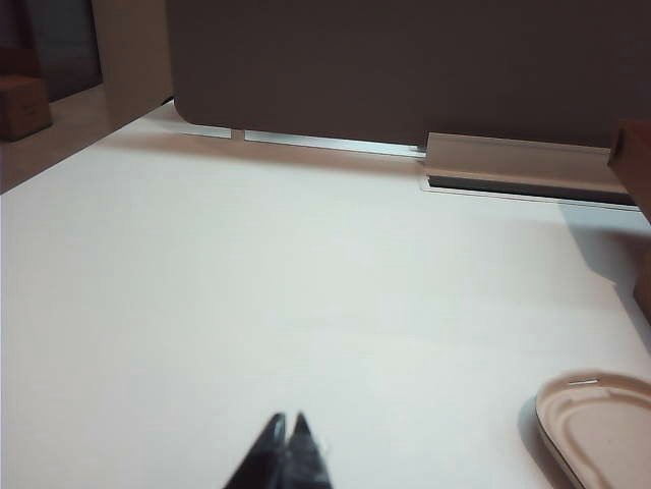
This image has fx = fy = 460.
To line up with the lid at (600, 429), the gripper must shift right.
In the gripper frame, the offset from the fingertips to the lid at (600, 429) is 17.4 cm to the right, 16.1 cm down and 13.5 cm forward.
